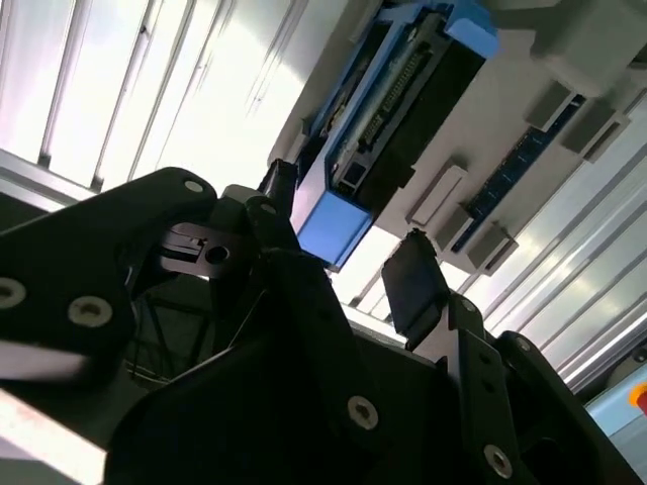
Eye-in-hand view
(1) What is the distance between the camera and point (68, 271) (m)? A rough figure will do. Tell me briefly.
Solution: From the viewpoint of this photo, point (68, 271) is 0.07 m away.
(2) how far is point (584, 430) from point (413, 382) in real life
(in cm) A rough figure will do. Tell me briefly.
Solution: The straight-line distance between point (413, 382) and point (584, 430) is 4 cm.
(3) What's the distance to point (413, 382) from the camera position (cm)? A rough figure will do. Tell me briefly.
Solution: Looking through the camera, point (413, 382) is about 8 cm away.
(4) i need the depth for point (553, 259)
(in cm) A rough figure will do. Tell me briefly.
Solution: Point (553, 259) has a depth from the camera of 36 cm.
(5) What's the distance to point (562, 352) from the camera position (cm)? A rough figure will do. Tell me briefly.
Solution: Point (562, 352) lies at roughly 41 cm from the camera.
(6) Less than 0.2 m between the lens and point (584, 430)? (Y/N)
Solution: Y
